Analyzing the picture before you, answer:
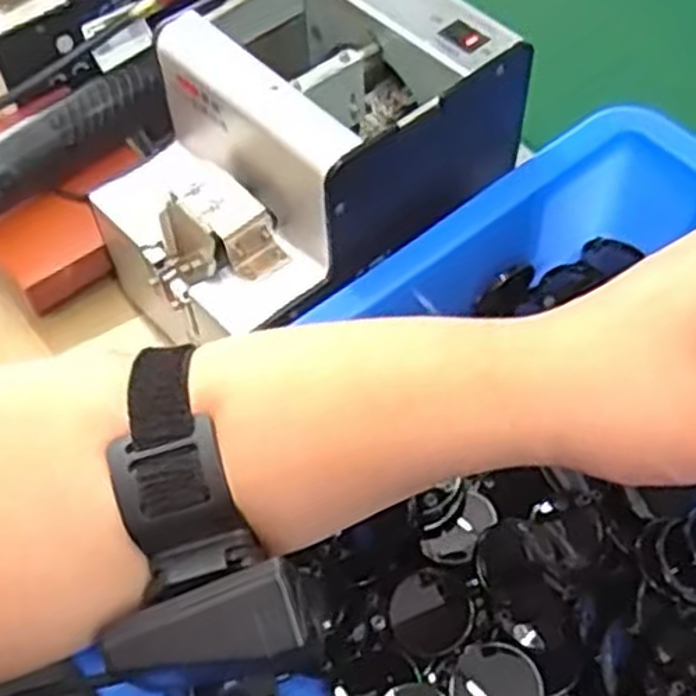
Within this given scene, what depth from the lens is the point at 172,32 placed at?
1.465 feet

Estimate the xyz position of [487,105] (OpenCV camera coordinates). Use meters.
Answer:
(0.066, -0.114, 0.449)

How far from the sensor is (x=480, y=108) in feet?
1.466

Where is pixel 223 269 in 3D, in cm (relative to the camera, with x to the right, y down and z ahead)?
(-5.8, -3.6, 43.8)

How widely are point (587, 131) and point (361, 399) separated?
25.6cm

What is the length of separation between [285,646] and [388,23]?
0.298 metres

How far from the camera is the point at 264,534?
30.9 centimetres

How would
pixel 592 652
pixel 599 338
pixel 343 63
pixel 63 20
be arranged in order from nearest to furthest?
1. pixel 599 338
2. pixel 592 652
3. pixel 343 63
4. pixel 63 20

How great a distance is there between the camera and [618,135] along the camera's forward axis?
1.555 feet

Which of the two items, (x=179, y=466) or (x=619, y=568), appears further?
(x=619, y=568)

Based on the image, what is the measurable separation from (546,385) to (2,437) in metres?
0.179

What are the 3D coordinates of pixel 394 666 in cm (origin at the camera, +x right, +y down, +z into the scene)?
(2.0, 13.6, 38.5)

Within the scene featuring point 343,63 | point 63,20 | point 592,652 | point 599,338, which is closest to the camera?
point 599,338

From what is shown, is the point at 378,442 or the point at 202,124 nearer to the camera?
the point at 378,442

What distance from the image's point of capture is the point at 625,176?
1.630 feet

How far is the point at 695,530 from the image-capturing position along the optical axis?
409 millimetres

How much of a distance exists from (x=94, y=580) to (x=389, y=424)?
110 millimetres

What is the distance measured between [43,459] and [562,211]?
29.7cm

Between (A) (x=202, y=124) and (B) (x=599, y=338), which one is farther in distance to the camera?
(A) (x=202, y=124)

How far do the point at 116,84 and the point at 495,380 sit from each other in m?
0.348

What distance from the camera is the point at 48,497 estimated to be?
295 mm

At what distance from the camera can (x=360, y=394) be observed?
11.50 inches

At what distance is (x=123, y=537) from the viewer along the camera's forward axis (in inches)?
11.58
